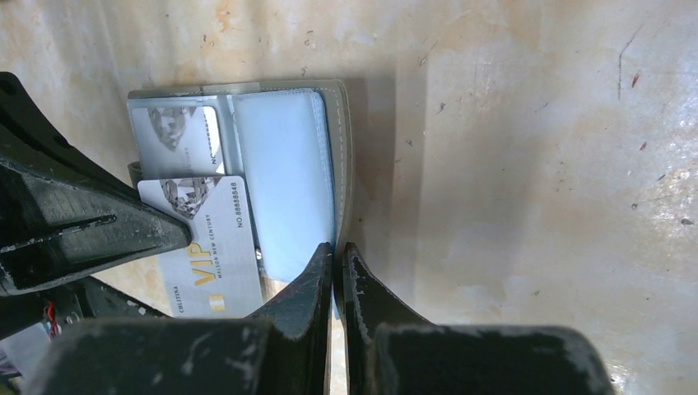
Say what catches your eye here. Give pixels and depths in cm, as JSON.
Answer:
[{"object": "seated card", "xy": [172, 135], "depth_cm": 18.0}]

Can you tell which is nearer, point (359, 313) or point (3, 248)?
point (359, 313)

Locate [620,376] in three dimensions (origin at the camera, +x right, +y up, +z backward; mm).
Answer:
(95, -62, -123)

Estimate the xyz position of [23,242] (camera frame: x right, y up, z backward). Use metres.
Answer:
(-0.152, -0.020, -0.164)

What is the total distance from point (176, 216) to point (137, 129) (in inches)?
2.00

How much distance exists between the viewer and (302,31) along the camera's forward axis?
5.66 inches

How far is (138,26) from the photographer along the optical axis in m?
0.193

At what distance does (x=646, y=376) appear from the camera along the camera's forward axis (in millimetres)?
119

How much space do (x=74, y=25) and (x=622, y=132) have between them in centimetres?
29.6

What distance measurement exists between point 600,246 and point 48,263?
24.1 centimetres

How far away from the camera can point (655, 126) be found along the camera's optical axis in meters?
0.098

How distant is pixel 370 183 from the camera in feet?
0.491

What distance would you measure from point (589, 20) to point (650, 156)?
0.139 ft

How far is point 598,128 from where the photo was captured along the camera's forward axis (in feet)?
0.342

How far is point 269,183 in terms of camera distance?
0.164 meters

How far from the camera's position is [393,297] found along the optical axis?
0.292 feet

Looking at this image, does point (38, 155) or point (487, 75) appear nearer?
point (487, 75)

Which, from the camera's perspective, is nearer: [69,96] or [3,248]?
[3,248]
